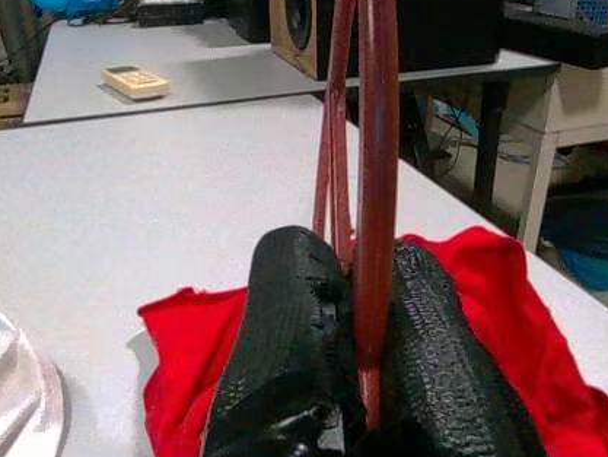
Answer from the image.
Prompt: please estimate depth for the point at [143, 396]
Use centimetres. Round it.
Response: The camera is 26 centimetres from the point at [143, 396].

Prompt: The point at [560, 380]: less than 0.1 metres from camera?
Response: no

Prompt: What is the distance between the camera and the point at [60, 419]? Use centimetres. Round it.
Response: 26 centimetres.

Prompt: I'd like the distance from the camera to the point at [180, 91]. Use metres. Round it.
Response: It's 0.77 metres away.

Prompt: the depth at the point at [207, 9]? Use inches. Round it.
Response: I'd estimate 48 inches.

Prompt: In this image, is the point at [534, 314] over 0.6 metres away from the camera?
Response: no

